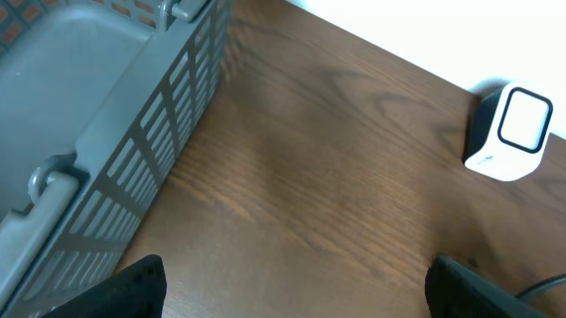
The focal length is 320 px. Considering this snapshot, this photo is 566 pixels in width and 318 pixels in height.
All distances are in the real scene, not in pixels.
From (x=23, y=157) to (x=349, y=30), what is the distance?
490 millimetres

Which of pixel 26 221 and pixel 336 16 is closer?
pixel 26 221

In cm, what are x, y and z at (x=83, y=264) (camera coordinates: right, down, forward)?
(-13.9, 7.4, 22.8)

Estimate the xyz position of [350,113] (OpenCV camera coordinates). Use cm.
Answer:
(10.2, -6.9, 48.8)

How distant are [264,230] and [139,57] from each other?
11.62 inches

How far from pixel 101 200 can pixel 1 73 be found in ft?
1.058

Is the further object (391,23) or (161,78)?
(391,23)

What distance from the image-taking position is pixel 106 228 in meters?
0.235

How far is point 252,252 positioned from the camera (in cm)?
40.0

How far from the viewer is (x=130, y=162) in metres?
0.220

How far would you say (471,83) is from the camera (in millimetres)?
529

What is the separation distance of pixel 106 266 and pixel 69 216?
18.9 cm

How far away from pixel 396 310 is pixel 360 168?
0.629 ft

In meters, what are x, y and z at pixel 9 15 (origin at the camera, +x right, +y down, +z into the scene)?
(-0.309, -0.163, 0.372)

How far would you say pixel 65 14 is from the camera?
43.1 centimetres

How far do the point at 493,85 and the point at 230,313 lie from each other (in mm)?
522

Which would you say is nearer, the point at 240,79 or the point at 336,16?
the point at 240,79

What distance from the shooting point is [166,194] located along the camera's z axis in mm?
406

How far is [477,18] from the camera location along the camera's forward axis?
43.1cm

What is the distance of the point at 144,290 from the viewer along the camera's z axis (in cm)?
8.8

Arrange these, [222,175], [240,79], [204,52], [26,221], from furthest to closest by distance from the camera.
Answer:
1. [240,79]
2. [222,175]
3. [204,52]
4. [26,221]

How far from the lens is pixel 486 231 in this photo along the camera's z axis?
1.520ft

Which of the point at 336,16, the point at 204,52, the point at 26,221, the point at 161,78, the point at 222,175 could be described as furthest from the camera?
the point at 336,16
